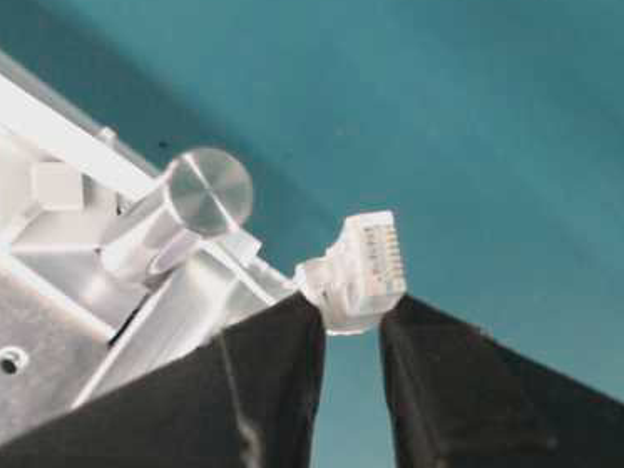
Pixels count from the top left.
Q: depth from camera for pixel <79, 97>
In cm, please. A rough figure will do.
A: 22
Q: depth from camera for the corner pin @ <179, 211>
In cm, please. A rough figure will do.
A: 14
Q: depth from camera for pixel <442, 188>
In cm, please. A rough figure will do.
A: 24
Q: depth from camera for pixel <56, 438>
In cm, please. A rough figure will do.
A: 9
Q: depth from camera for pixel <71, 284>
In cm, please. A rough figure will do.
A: 19
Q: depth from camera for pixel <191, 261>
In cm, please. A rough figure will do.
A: 19
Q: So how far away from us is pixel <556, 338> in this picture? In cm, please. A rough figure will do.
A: 24
